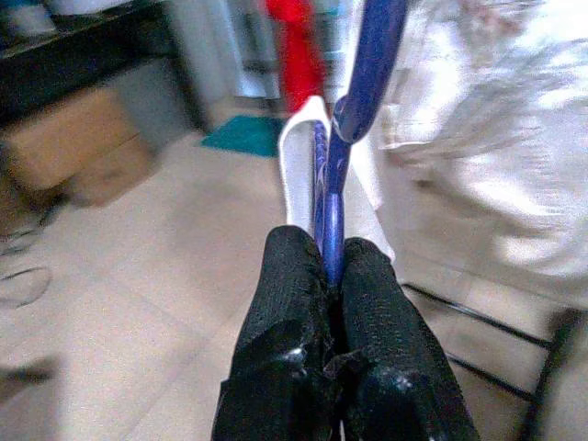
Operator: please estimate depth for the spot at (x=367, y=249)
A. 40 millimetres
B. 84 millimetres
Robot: B
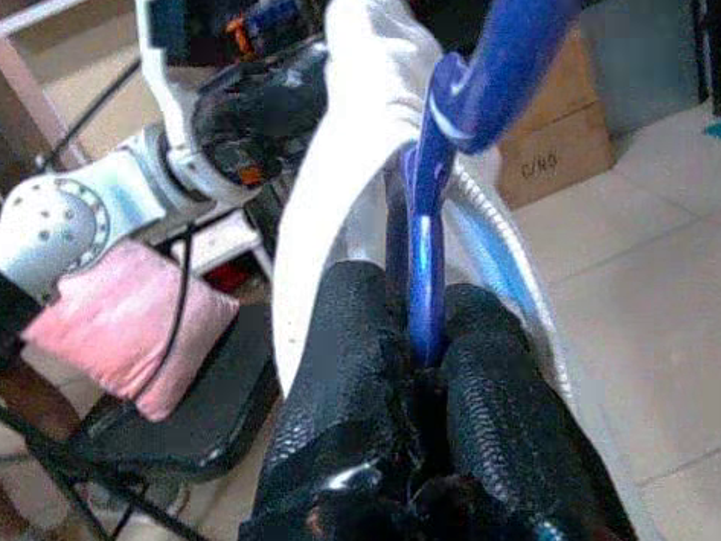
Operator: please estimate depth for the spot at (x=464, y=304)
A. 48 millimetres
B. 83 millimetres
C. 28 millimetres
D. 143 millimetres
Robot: B
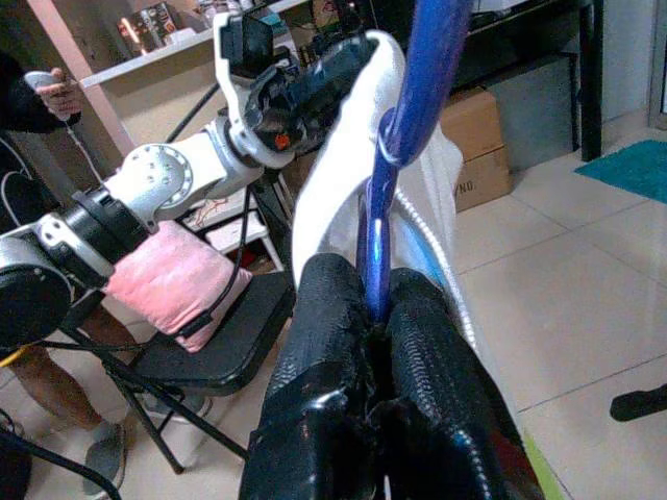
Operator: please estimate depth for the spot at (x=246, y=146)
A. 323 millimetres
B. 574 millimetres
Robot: A
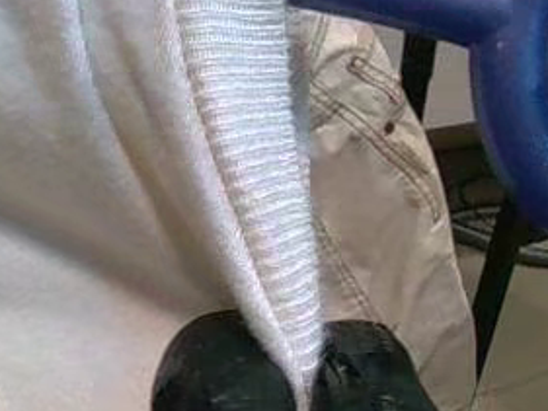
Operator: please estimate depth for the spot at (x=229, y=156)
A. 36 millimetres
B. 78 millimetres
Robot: B
